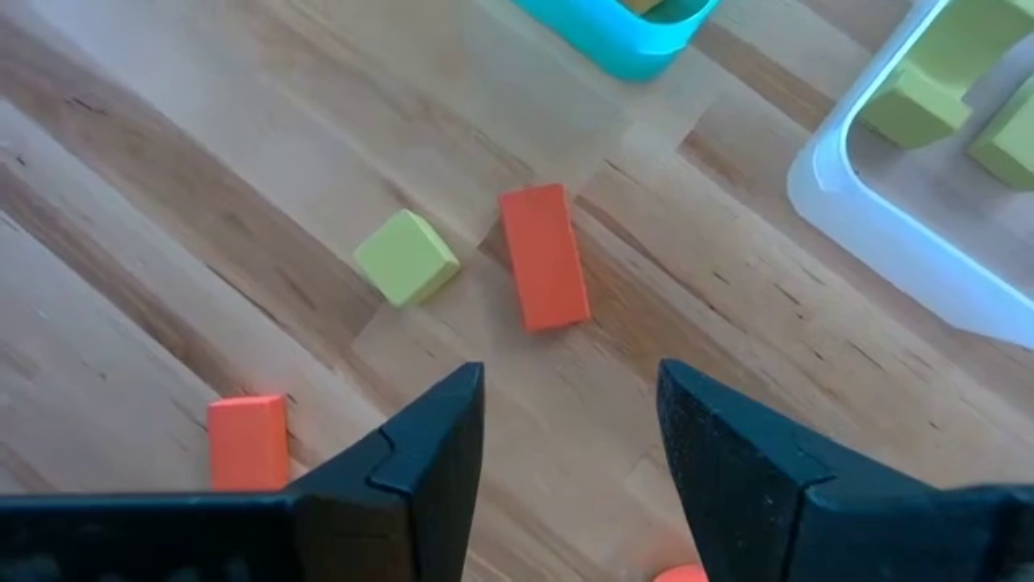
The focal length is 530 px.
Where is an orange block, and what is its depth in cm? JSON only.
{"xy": [537, 215], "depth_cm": 22.8}
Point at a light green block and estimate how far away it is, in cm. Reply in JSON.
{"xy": [407, 261], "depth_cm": 21.6}
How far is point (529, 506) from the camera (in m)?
0.240
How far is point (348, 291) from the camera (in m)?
0.248
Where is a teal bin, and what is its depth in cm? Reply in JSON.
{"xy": [634, 42], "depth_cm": 18.9}
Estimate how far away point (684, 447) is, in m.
0.091
